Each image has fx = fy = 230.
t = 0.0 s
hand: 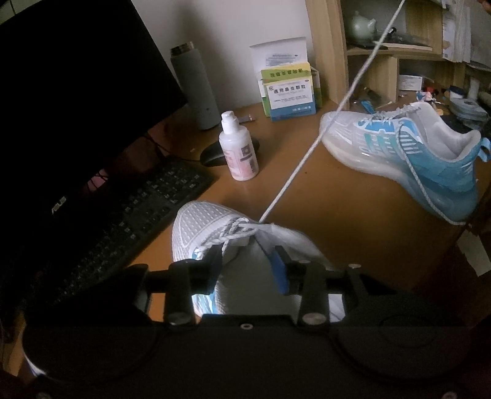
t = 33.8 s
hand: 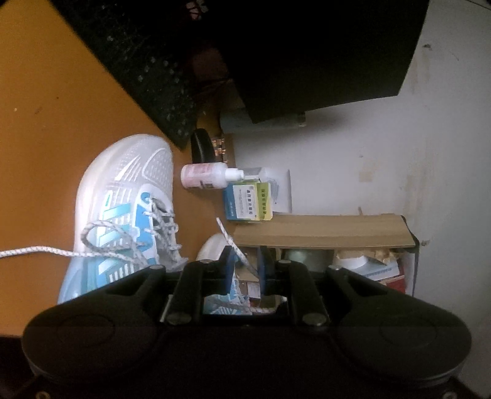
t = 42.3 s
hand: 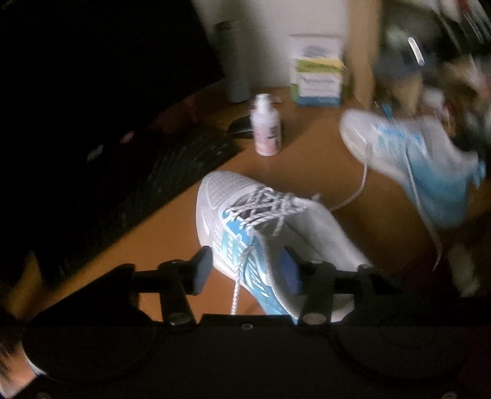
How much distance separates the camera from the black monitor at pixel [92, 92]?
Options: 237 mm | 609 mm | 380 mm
237 mm
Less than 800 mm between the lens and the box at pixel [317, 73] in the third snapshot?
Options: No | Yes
Yes
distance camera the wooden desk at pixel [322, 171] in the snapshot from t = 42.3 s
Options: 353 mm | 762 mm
353 mm
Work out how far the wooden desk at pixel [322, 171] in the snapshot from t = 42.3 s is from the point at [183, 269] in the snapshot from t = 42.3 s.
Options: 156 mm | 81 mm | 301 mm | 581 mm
301 mm
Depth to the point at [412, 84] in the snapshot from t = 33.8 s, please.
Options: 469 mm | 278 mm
469 mm
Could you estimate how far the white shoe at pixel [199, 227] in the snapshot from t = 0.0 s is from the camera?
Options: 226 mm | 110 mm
226 mm
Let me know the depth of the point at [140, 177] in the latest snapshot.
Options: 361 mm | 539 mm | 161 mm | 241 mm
361 mm
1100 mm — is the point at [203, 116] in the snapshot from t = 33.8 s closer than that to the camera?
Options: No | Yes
Yes
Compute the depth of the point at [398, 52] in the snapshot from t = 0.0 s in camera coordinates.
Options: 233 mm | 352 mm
352 mm
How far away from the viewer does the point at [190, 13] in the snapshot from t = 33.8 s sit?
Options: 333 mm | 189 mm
333 mm
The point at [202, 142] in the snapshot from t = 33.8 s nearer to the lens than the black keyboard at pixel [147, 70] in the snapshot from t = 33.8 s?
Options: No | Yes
No
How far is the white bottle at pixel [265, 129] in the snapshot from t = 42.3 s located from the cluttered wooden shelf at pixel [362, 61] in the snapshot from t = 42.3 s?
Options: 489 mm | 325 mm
325 mm
